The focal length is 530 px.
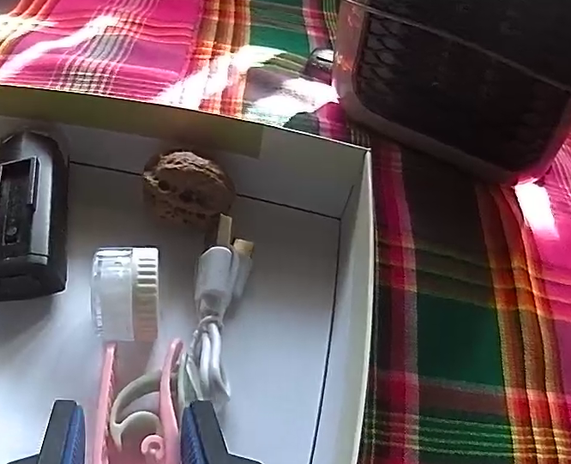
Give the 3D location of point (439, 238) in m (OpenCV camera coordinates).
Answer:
(0.065, 0.001, 0.215)

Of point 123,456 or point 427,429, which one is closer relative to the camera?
point 123,456

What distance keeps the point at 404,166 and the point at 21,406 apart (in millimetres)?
189

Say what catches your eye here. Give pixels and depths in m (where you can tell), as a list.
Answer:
- pink clip (139,439): 0.124 m
- white box (353,259)

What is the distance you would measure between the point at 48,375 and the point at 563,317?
20.2 centimetres

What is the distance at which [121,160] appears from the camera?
0.639 feet

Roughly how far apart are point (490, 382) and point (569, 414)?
3.9cm

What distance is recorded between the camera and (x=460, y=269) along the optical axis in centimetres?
20.6

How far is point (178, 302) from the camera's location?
0.545ft

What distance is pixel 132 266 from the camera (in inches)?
5.50

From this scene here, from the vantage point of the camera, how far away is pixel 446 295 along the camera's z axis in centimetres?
19.6

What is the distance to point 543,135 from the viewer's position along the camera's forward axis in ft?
0.698

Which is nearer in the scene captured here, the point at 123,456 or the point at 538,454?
the point at 123,456

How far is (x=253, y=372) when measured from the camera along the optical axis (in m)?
0.155

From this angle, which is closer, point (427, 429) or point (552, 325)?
point (427, 429)

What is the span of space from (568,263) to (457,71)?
0.101 metres

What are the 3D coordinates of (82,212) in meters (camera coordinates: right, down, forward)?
(-0.074, -0.008, 0.183)

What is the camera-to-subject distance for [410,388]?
16.6cm
